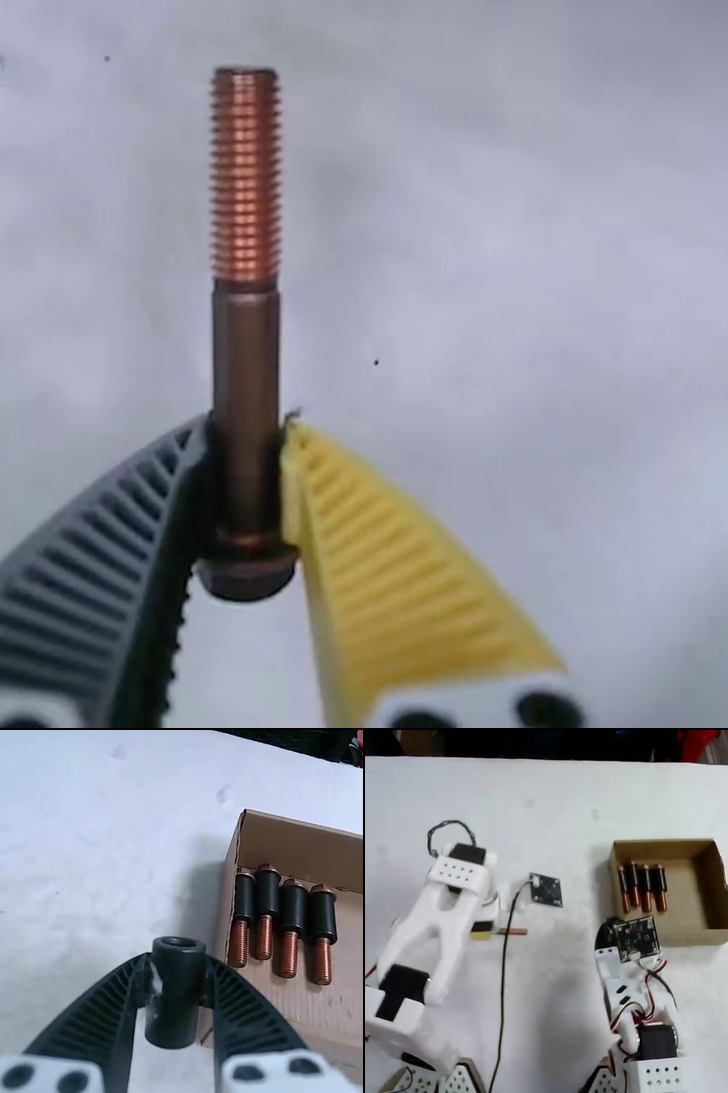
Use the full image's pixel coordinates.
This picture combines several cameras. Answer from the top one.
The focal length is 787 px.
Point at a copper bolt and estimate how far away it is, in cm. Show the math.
Position in the image: (245, 309)
Endpoints: (247, 601), (261, 69)
Span in pixels = √((261 − 247)² + (601 − 69)²) = 532 px
Actual span ≈ 7.7 cm
Depth = focal length × actual span / span in pixels = 787 × 7.7 / 532 = 11.4 cm
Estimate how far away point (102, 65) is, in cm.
14.5
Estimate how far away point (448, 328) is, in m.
0.168
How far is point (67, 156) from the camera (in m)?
0.151
